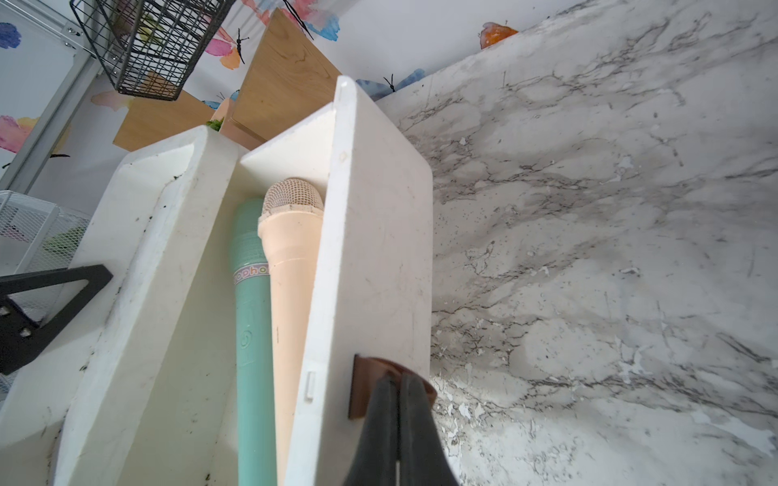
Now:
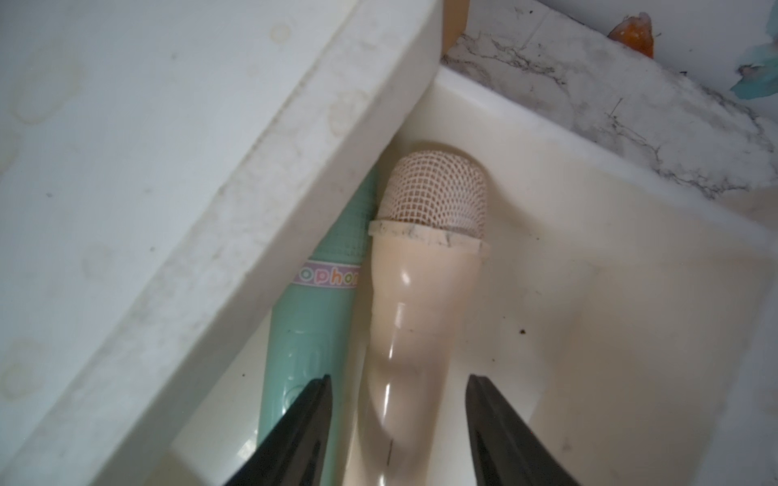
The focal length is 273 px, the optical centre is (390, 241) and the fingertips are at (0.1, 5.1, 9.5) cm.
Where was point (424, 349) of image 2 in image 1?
[280, 272]
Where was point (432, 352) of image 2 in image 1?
[284, 271]
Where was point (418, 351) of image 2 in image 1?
[278, 274]
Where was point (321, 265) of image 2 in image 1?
[244, 268]
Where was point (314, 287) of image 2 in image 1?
[243, 280]
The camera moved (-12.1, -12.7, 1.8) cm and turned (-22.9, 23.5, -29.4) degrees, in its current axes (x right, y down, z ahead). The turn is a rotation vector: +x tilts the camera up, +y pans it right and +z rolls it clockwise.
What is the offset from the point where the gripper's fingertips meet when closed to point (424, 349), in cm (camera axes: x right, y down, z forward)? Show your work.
Same point in image 1: (280, 272)
Lens distortion: small
With the camera's turn undone = (280, 272) rotated by (22.9, -23.5, 29.4) degrees = (129, 31)
Parallax in y = 31 - 349 = -318 px
Pixels from centre = 31 - 241 = -210 px
Depth = (focal length * move down - pixels from centre * move ahead) / parallax = (273 * (-12.7) - (-210) * 1.8) / (-318) = (-3467.1 - (-378)) / (-318) = -3089.1 / (-318) = 9.7 cm
Right of the camera ≈ 1.2 cm
Down from the camera ≈ 3.6 cm
Offset = (right, down, depth) - fingertips = (1.2, 3.6, 9.7) - (0.1, 5.1, 9.5) = (1.1, -1.5, 0.2) cm
Between the fingers? maybe
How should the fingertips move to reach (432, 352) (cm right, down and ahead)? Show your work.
Same point in image 1: (284, 271)
Lens distortion: small
With the camera's turn undone = (284, 271) rotated by (22.9, -23.5, 29.4) degrees = (136, 34)
Parallax in y = 34 - 352 = -318 px
Pixels from centre = 34 - 241 = -207 px
Depth = (focal length * move down - pixels from centre * move ahead) / parallax = (273 * (-12.7) - (-207) * 1.8) / (-318) = (-3467.1 - (-372.6)) / (-318) = -3094.5 / (-318) = 9.7 cm
Right of the camera ≈ 1.5 cm
Down from the camera ≈ 3.7 cm
Offset = (right, down, depth) - fingertips = (1.5, 3.7, 9.7) - (0.1, 5.1, 9.5) = (1.4, -1.4, 0.2) cm
Between the fingers? maybe
